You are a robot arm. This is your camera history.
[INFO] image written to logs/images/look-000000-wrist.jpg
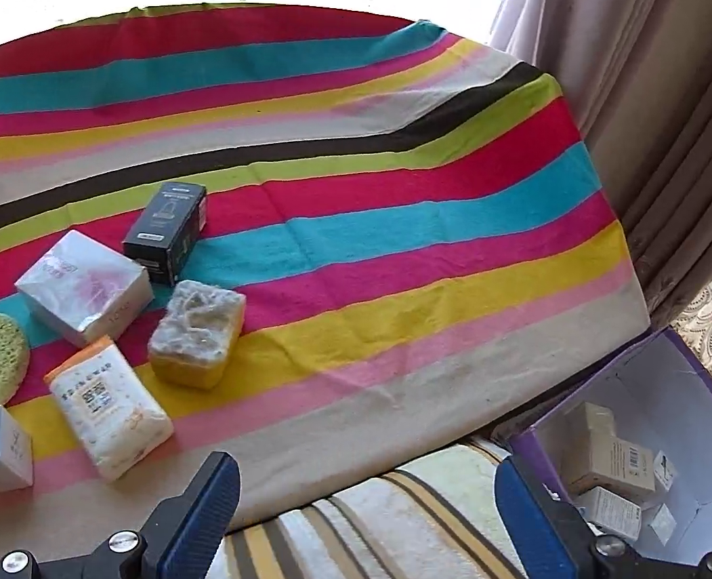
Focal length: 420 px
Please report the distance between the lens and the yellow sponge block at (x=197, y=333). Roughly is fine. Approx. 9 in
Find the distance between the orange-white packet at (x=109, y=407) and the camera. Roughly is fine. Approx. 8 in
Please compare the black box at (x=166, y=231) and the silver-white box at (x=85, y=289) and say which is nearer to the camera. The silver-white box
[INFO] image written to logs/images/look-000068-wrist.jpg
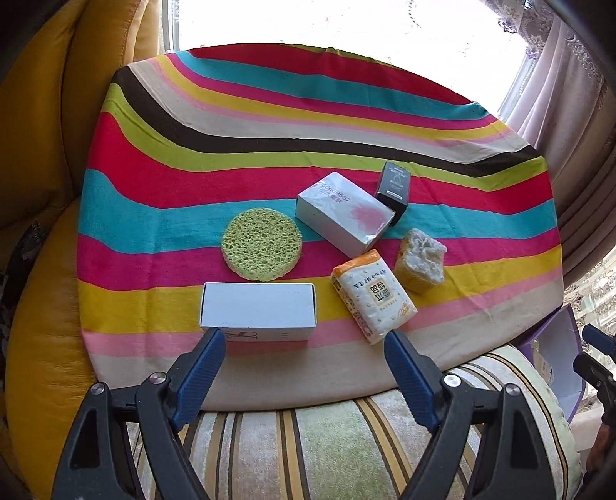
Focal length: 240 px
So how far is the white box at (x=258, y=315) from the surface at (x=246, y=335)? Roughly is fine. Approx. 1 in
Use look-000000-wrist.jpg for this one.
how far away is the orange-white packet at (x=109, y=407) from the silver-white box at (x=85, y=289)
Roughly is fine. Approx. 3 in
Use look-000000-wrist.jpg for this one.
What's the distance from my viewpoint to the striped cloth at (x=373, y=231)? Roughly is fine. Approx. 15 in
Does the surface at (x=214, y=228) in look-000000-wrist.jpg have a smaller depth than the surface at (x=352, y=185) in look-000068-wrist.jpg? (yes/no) No
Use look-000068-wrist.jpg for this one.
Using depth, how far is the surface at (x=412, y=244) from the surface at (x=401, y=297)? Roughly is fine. Approx. 3 in
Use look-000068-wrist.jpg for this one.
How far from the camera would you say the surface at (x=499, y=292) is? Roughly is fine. Approx. 10 in
